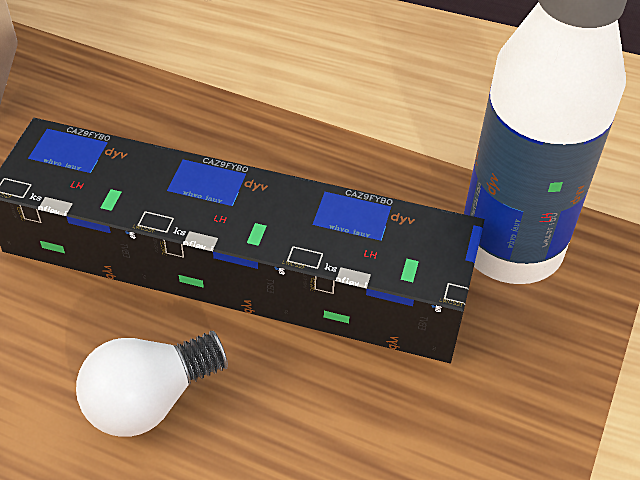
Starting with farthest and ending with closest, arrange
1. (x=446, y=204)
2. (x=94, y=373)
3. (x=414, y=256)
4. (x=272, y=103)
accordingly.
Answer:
(x=272, y=103)
(x=446, y=204)
(x=414, y=256)
(x=94, y=373)

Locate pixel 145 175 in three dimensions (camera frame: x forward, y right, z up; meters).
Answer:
(0.414, -0.074, 0.027)

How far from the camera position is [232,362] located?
15.91 inches

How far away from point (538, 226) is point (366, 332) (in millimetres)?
83

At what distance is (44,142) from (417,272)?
0.172 metres

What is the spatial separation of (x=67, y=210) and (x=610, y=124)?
0.218m

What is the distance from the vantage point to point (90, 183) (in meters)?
0.411

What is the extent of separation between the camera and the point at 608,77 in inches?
13.72

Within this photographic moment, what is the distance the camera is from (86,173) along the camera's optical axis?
0.414m

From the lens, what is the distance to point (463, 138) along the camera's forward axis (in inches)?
19.22

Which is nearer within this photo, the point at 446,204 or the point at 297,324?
the point at 297,324

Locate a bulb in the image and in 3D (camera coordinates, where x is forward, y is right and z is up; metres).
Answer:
(142, 380), at (0.359, -0.065, -0.052)

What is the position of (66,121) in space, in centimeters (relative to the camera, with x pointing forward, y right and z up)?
(48.9, -12.7, 5.9)

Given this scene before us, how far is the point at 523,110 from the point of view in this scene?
1.174 ft

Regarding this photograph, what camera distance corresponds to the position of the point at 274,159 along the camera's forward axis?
476mm

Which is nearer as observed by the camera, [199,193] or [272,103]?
[199,193]

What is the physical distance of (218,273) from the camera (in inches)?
15.81

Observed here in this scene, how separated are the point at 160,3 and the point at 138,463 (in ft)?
0.918
